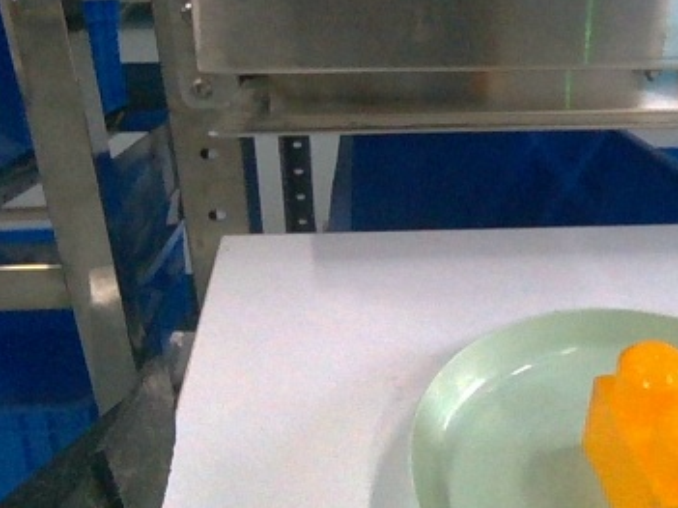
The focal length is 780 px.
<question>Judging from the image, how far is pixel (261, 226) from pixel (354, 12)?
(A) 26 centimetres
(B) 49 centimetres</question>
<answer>(A) 26 centimetres</answer>
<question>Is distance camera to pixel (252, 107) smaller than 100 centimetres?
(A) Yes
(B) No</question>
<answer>(A) Yes</answer>
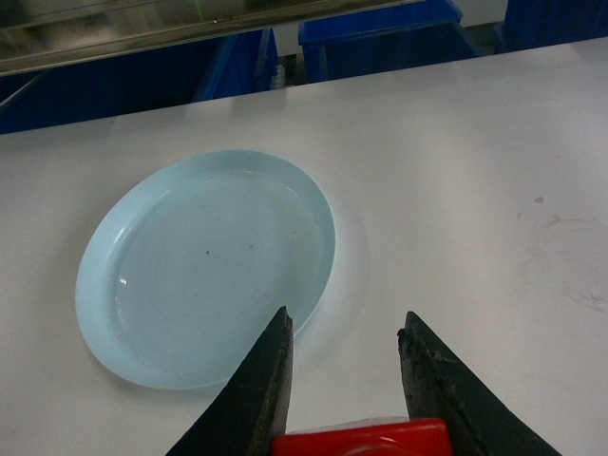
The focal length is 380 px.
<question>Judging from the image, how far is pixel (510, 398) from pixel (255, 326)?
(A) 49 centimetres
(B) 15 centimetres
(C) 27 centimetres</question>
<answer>(B) 15 centimetres</answer>
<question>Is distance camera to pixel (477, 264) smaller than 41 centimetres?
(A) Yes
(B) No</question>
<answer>(A) Yes</answer>
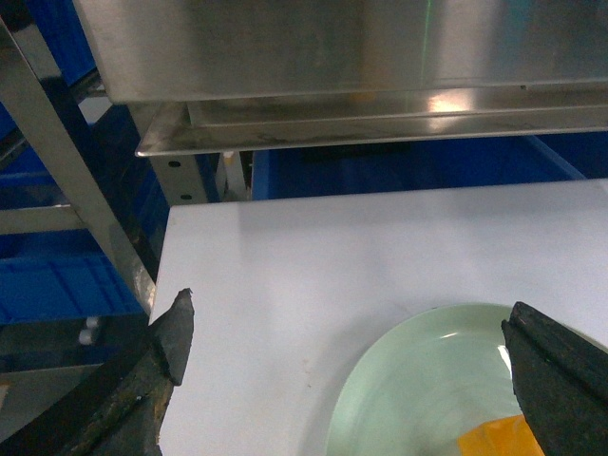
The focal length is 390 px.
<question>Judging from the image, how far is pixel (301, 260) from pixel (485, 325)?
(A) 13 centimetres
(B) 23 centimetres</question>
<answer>(A) 13 centimetres</answer>
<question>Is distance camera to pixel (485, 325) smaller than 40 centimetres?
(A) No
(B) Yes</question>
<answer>(B) Yes</answer>
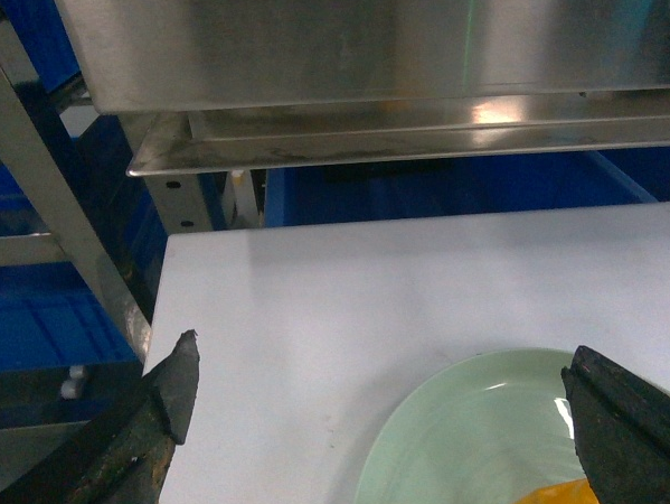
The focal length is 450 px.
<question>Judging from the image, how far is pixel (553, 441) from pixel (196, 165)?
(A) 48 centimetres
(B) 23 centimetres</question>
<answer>(B) 23 centimetres</answer>
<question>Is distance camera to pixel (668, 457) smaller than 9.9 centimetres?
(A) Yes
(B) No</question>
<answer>(A) Yes</answer>
